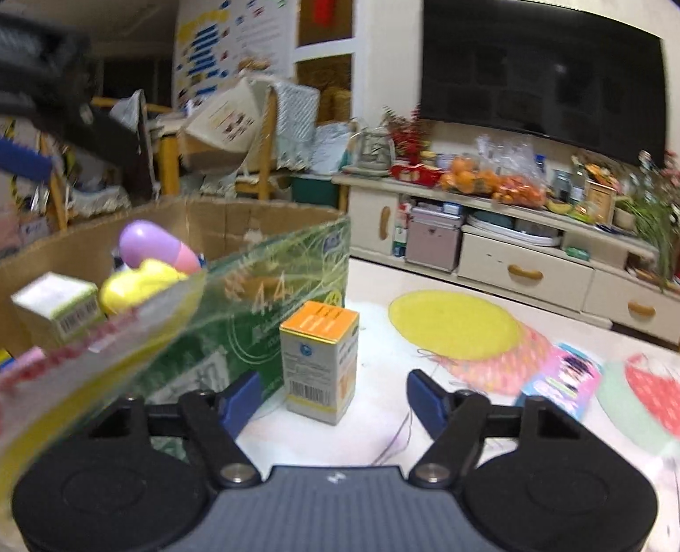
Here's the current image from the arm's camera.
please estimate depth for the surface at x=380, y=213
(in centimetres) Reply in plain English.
The distance between the lens and the surface at x=380, y=213 is 130.0 cm.
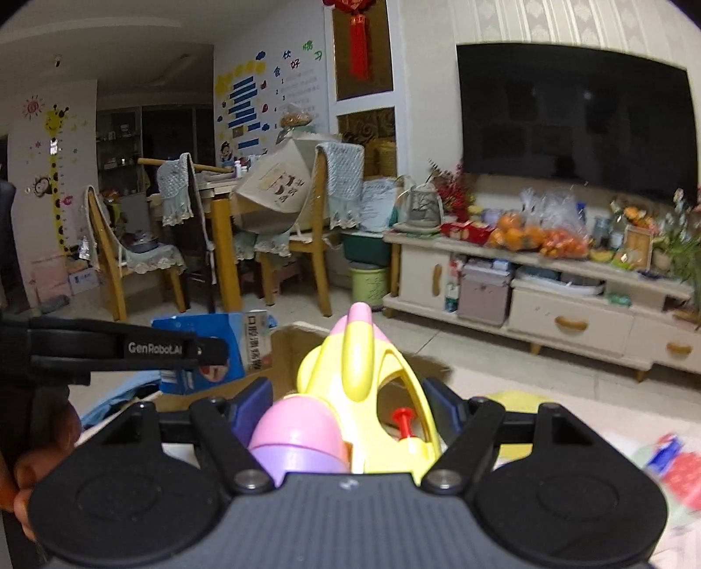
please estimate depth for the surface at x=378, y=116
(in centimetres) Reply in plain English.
The distance between the lens and the surface at x=378, y=116 is 149.4 cm.
